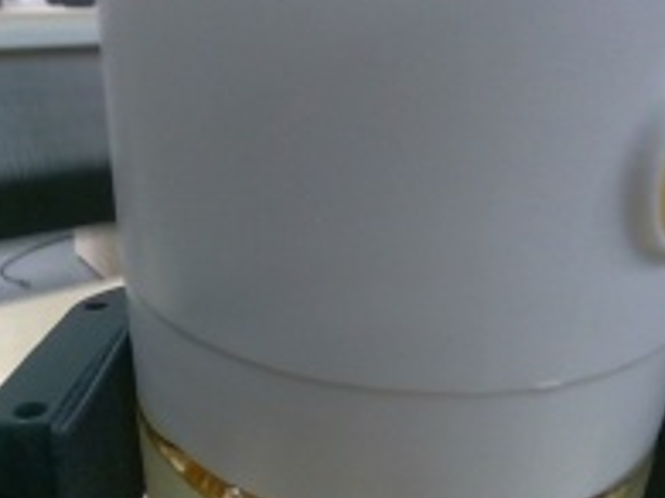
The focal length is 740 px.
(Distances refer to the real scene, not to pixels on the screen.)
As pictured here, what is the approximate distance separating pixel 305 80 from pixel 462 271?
0.018 meters

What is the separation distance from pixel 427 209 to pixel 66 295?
1.366 ft

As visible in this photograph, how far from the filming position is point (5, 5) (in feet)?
4.657

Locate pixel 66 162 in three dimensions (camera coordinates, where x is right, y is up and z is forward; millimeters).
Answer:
(-50, 16, 140)

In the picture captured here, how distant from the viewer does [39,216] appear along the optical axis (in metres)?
0.135

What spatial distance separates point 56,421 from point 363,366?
31 millimetres

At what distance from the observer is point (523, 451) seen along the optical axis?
0.063 metres

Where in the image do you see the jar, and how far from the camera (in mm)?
[404, 209], 54 mm

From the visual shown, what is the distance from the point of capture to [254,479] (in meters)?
0.068

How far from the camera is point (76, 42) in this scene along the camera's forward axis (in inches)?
53.58

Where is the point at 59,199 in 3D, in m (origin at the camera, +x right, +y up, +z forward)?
(-0.050, 0.009, 0.137)

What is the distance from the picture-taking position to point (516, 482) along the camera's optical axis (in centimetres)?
6.4

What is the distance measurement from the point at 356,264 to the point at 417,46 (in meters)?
0.016

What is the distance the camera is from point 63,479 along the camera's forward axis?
6.8cm

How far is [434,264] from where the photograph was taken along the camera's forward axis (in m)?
0.055
